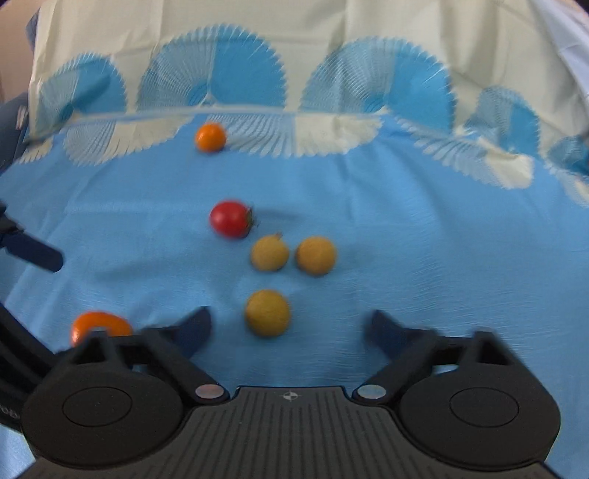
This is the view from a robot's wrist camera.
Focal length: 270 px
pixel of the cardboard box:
No cardboard box in view.
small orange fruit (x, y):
x=210, y=137
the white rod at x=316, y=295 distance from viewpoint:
No white rod in view.
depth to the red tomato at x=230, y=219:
203 mm.
